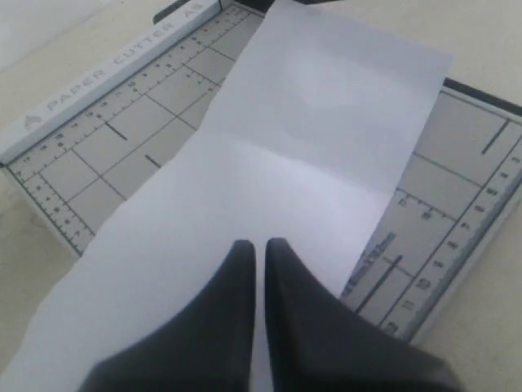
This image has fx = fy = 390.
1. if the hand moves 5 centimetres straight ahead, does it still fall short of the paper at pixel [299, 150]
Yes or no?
yes
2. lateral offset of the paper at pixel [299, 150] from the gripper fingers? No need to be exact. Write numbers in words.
two centimetres right
